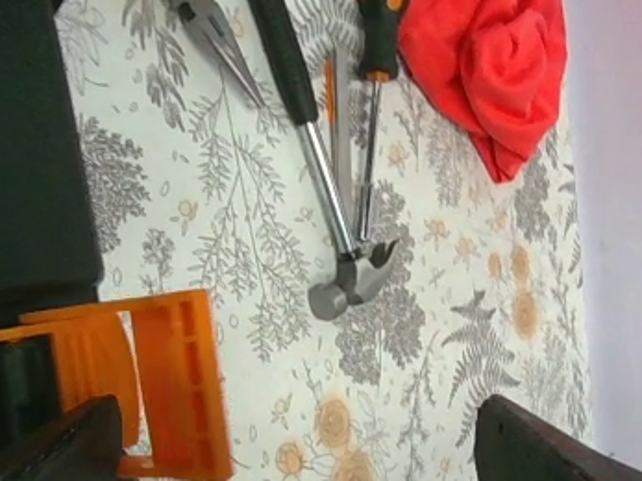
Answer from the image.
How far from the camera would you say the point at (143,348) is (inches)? 5.6 inches
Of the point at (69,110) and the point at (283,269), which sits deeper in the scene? the point at (283,269)
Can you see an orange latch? yes
